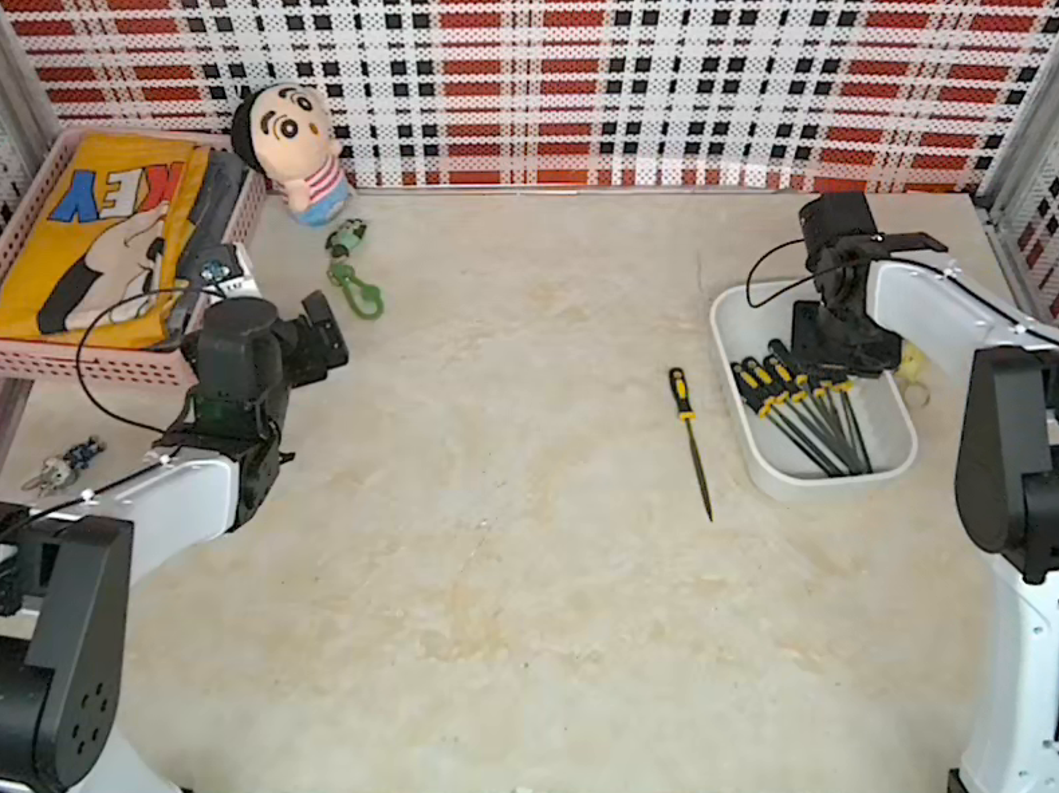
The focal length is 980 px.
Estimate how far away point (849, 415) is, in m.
1.02
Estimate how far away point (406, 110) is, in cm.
120.5
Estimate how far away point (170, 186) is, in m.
1.12
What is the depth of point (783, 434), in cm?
101.9
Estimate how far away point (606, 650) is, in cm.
88.1
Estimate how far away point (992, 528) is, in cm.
59.8
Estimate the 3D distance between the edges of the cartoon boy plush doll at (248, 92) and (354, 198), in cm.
17.4
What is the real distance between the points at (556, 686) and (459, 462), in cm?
23.6
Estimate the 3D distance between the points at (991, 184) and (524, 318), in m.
0.63
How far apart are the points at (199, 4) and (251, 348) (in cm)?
51.5
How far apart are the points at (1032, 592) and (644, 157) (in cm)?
77.9
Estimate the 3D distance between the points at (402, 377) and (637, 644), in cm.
36.8
